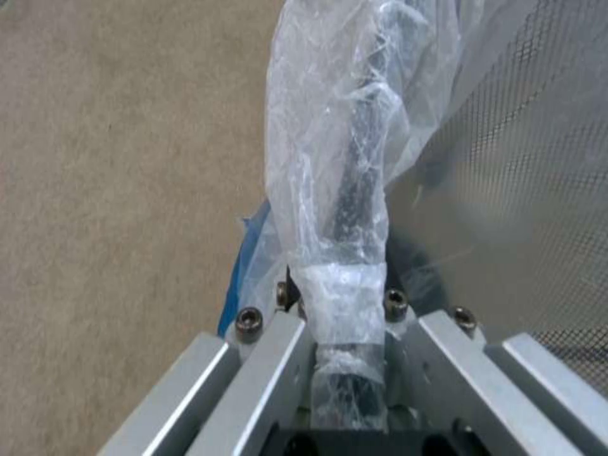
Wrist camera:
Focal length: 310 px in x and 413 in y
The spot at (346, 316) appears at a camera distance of 9.2 cm.
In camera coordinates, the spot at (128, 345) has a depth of 37.8 cm.
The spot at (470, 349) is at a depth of 7.7 cm.
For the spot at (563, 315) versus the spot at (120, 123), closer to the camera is the spot at (563, 315).
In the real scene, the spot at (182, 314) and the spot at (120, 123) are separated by 26.8 cm, point to point.
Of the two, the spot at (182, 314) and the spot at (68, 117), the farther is the spot at (68, 117).
